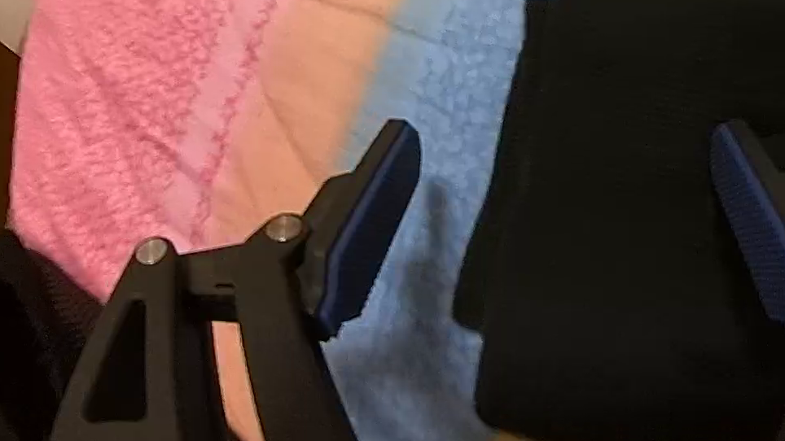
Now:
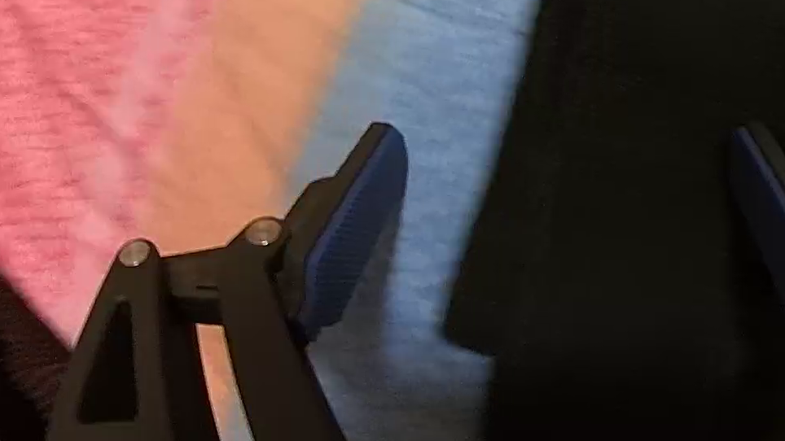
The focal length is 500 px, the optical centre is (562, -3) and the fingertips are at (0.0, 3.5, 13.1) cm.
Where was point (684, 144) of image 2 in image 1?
[668, 145]
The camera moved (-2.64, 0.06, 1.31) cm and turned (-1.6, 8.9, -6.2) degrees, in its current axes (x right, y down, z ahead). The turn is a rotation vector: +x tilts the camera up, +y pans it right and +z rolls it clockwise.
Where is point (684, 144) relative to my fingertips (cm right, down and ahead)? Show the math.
In image 1: (668, 145)
Lens distortion: small
Without the rotation = (668, 145) rotated by (1.6, -8.9, 6.2) degrees = (573, 134)
Shift in x = 573 - 684 = -111 px
Pixels from centre = 573 - 562 = 11 px
Depth = (focal length · move right - pixels from centre · move ahead) / shift = (500 · (-2.64) - 11 · 1.31) / (-111) = (-1320 - 14.41) / (-111) = -1334.41 / (-111) = 12.0 cm
Right of the camera ≈ 3.1 cm
Down from the camera ≈ 3.7 cm
From the fingertips = (right, down, depth) - fingertips = (3.1, 3.7, 12.0) - (0.0, 3.5, 13.1) = (3.1, 0.2, -1.1) cm
Between the fingers? maybe
